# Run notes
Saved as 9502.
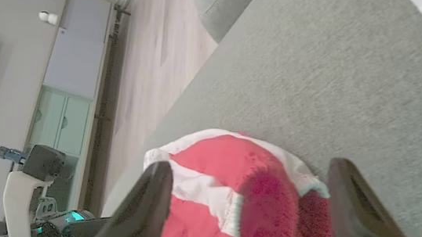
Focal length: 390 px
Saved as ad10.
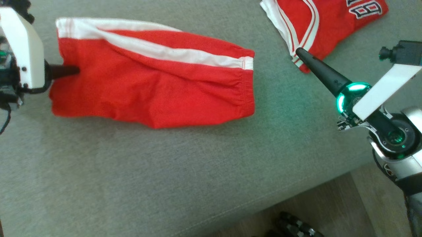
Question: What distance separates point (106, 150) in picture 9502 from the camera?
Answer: I'd estimate 2.63 m.

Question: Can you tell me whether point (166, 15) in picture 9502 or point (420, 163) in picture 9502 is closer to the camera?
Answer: Point (420, 163) in picture 9502.

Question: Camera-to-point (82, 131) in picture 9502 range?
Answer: It's about 2.50 m away.

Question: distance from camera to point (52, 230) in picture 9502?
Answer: I'd say 0.41 m.

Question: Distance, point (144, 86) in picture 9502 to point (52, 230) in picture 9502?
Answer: It comes to 1.85 m.

